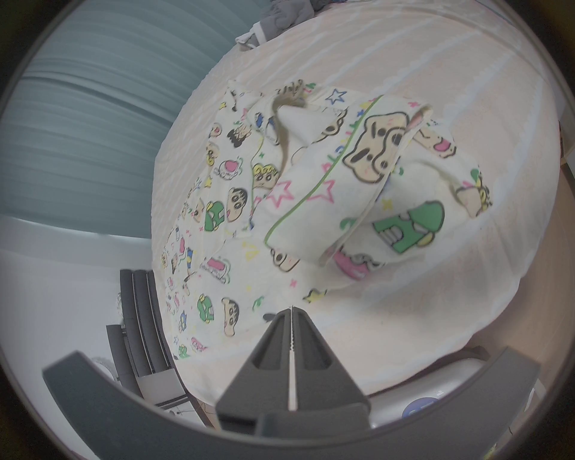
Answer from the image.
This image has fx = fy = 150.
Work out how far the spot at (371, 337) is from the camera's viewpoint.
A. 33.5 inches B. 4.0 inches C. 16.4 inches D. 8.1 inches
B. 4.0 inches
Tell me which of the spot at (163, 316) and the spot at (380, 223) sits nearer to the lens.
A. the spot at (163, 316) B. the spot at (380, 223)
B. the spot at (380, 223)
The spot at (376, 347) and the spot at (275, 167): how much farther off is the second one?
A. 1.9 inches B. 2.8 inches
B. 2.8 inches
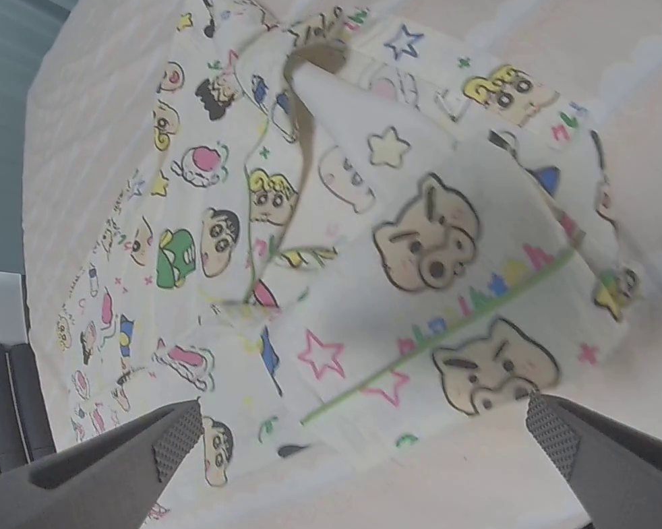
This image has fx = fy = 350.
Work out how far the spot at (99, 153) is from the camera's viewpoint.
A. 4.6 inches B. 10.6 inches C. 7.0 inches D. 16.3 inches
D. 16.3 inches
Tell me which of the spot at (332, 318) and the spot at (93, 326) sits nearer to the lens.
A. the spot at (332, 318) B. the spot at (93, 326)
A. the spot at (332, 318)
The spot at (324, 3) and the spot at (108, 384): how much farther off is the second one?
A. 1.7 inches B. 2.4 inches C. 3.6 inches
C. 3.6 inches
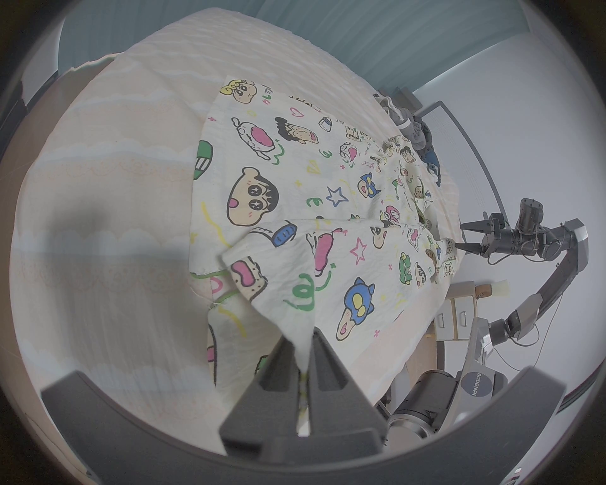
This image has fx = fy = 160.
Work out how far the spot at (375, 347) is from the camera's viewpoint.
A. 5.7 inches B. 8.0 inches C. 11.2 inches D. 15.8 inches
A. 5.7 inches
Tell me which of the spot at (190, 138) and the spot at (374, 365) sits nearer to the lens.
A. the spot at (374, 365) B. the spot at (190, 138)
B. the spot at (190, 138)
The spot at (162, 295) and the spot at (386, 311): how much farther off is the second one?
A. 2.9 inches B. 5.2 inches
A. 2.9 inches
